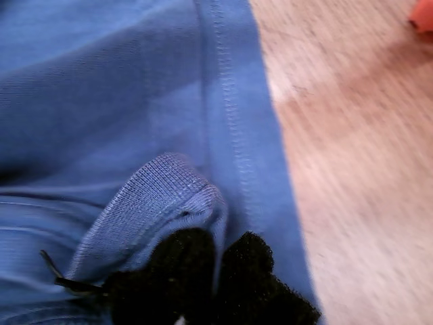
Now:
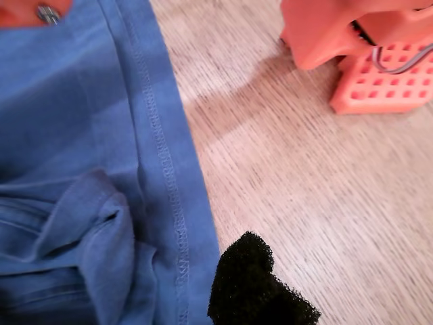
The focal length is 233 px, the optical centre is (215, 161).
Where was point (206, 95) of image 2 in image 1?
[305, 87]
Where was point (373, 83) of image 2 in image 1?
out of view
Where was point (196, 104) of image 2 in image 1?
[291, 98]
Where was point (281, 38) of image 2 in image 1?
[411, 21]
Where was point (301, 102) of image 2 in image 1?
out of view
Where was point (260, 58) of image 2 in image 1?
[383, 43]
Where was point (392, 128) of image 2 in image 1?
out of view
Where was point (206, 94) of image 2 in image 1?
[306, 85]
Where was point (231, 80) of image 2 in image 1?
[342, 69]
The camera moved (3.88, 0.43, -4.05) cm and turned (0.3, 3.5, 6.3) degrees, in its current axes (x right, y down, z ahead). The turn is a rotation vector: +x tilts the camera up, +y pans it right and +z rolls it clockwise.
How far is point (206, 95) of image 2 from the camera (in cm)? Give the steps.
In image 1: (305, 87)
Lens distortion: small
Corrected for the turn = (305, 87) rotated by (-0.3, -3.5, -6.3) degrees = (281, 81)
Disparity in x = 281 - 206 = 75 px
Pixels from centre = 281 - 215 = 66 px
Depth = (focal length · move right - pixels from centre · move ahead) / disparity = (233 · 3.88 - 66 · (-4.05)) / 75 = (904.04 - (-267.3)) / 75 = 1171.34 / 75 = 15.6 cm
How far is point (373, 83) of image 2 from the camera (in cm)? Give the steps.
In image 1: out of view, so can't triangulate
Estimated depth ≈ 14.7 cm
